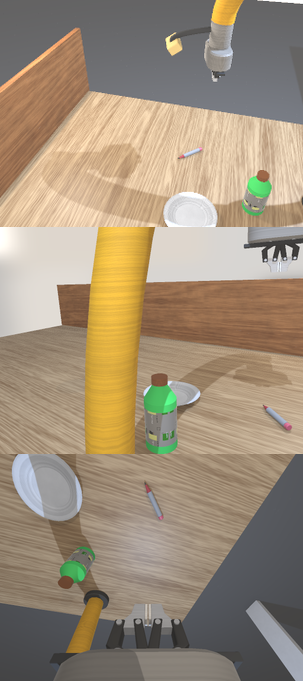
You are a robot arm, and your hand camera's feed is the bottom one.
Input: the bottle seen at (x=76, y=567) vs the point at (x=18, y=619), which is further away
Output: The point at (x=18, y=619).
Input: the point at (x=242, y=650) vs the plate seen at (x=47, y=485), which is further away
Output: The point at (x=242, y=650).
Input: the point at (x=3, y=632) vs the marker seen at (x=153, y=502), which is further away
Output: The point at (x=3, y=632).
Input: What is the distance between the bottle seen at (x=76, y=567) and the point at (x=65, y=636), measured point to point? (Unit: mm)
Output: 1952 mm.
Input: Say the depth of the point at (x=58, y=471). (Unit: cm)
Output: 32.6 cm.
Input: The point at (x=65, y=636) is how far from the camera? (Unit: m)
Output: 1.842 m.
